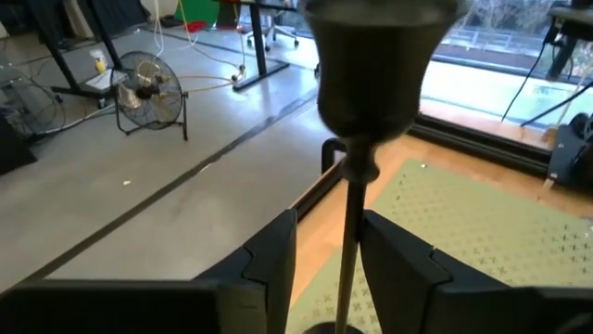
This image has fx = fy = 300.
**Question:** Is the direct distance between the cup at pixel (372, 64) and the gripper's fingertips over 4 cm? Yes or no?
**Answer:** Yes

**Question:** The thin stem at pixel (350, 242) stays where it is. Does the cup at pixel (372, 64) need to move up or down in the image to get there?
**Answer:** Down

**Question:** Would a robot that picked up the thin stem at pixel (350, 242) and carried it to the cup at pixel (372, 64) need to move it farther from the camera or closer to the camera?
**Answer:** Closer

